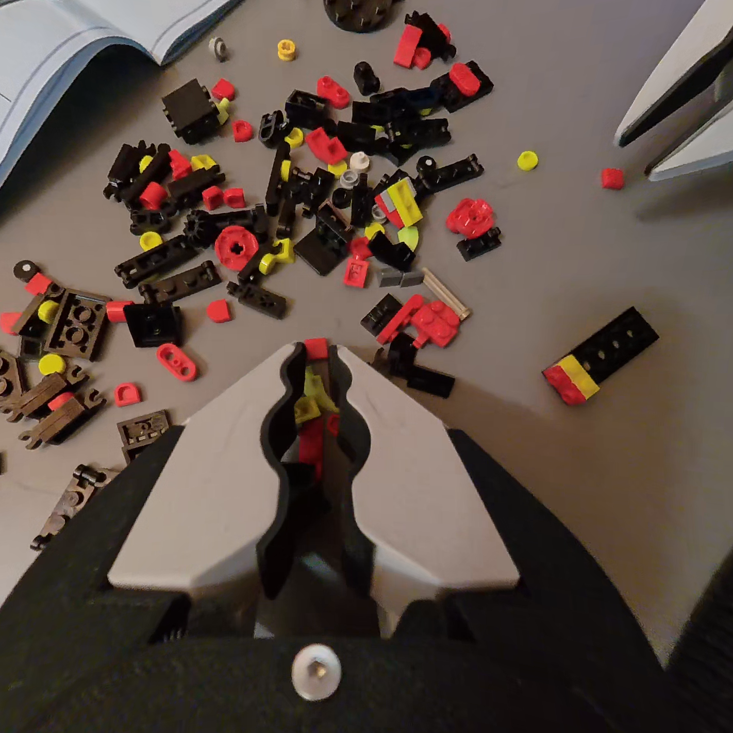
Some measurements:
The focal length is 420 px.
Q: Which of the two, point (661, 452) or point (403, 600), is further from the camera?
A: point (661, 452)
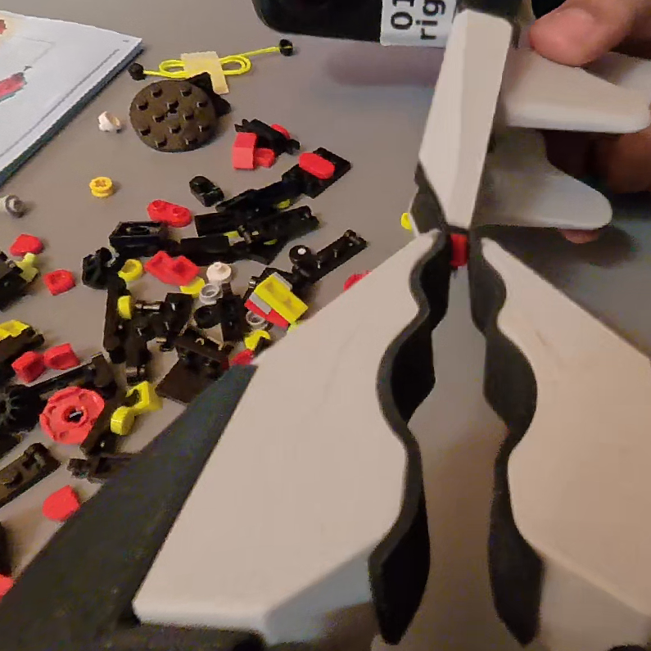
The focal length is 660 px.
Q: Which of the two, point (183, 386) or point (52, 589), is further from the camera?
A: point (183, 386)
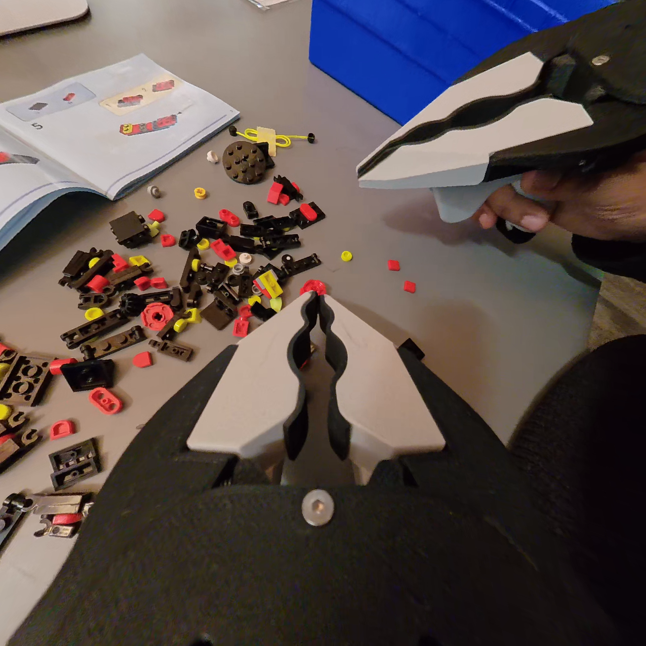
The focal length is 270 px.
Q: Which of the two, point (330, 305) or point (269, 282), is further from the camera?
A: point (269, 282)
